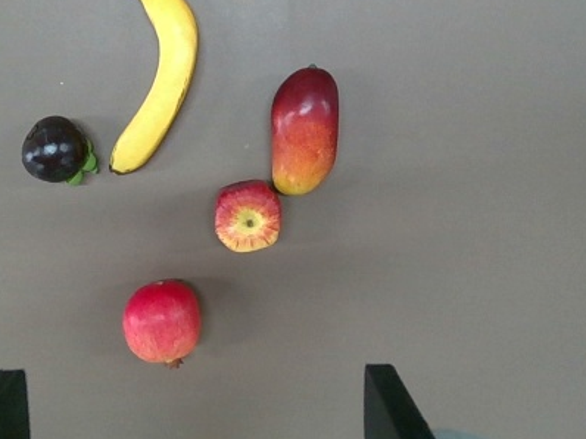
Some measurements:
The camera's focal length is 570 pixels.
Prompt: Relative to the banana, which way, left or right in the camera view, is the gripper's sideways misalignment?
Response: right

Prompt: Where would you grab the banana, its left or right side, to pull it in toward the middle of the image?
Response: right

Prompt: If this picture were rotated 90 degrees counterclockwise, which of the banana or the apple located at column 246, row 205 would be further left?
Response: the banana

